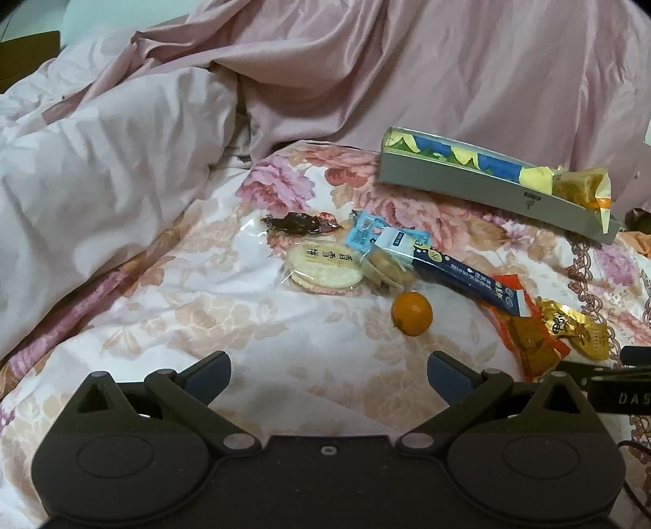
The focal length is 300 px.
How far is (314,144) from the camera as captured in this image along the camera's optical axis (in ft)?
1.48

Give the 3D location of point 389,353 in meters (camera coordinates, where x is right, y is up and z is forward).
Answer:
(0.047, -0.056, 0.228)

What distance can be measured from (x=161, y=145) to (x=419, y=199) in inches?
11.78

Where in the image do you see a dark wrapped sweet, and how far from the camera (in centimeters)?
[299, 224], 33.7 centimeters

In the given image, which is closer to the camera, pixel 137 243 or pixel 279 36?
pixel 137 243

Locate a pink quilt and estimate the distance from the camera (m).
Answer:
(122, 155), 0.215 m

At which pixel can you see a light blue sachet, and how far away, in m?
(366, 230), 0.336 m

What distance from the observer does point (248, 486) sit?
0.05m

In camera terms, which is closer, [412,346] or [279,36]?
[412,346]

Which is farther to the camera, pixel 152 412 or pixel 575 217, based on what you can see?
pixel 575 217

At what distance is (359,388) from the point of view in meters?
0.20

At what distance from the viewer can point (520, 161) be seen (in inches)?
18.54

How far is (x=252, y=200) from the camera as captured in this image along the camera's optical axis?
35.7cm

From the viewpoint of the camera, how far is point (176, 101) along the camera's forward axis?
0.884ft

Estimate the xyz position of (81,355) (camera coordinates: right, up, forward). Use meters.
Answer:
(-0.178, -0.054, 0.161)

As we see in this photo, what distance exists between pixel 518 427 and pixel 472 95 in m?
0.66

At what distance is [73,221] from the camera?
17.7 centimetres

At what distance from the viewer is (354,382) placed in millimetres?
203

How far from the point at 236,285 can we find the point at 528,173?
54.7 centimetres

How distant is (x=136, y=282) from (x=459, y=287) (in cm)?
32.3

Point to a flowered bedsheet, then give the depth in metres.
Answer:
(228,301), 0.243 metres
